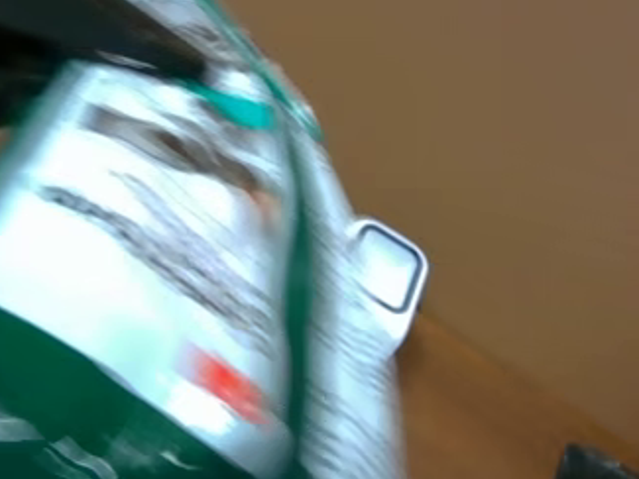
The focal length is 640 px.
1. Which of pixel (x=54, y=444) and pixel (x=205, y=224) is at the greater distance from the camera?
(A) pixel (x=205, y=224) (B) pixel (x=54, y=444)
A
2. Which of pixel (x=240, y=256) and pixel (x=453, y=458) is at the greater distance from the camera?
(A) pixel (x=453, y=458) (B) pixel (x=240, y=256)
A
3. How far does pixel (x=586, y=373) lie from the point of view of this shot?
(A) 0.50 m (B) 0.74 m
B
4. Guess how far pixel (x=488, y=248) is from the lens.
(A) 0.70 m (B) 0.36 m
A
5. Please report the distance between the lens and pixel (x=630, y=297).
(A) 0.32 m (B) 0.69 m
B
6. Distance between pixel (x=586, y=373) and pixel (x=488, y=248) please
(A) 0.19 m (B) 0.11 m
A
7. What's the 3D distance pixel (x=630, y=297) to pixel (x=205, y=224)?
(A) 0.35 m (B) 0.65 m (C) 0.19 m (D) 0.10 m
B
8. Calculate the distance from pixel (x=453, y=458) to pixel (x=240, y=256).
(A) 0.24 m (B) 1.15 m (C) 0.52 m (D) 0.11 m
C
